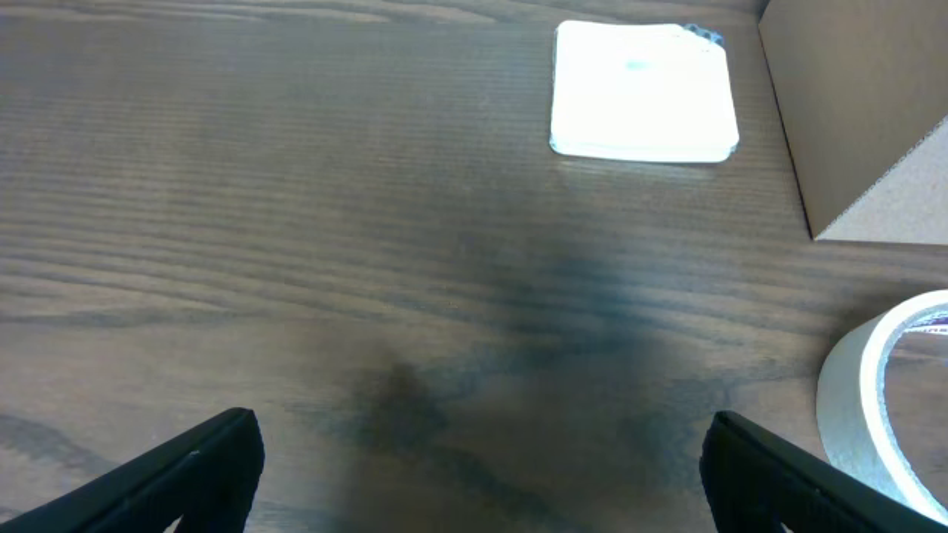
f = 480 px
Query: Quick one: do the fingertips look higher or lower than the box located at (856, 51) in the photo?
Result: The fingertips are lower in the photo.
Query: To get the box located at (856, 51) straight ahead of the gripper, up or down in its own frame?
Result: The gripper should go up.
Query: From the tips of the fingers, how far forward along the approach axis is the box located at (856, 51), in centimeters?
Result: Estimated 12.2 cm.
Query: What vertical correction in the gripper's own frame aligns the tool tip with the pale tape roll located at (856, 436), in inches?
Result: The gripper should go 1.4 in down.
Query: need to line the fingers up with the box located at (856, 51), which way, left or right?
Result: Right, no doubt.
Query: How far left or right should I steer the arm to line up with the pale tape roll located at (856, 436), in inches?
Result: About 4.5 in to the right.
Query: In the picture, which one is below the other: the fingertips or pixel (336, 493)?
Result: In the picture, pixel (336, 493) is below the fingertips.
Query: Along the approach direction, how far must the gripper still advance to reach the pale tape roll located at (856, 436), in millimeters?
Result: About 36 mm, forward only.
